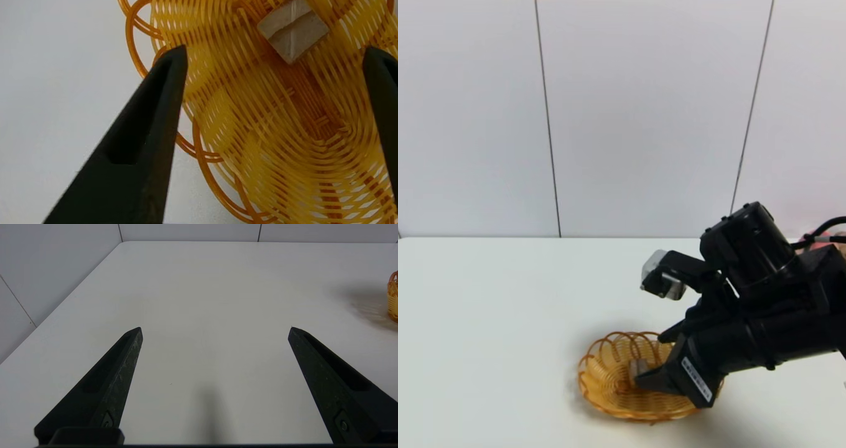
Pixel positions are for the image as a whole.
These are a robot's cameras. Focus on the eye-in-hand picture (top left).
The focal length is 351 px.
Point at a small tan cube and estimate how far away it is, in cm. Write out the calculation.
Position in the image: (294, 30)
Opposite edges: (272, 45), (313, 11)
Size in pixels = √((313 - 272)² + (45 - 11)²) = 53 px
True size ≈ 2.7 cm
Depth = focal length · true size / size in pixels = 351 · 2.7 / 53 = 17.9 cm
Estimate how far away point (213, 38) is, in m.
0.191
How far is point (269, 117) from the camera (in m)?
0.189
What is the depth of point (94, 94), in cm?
21.4
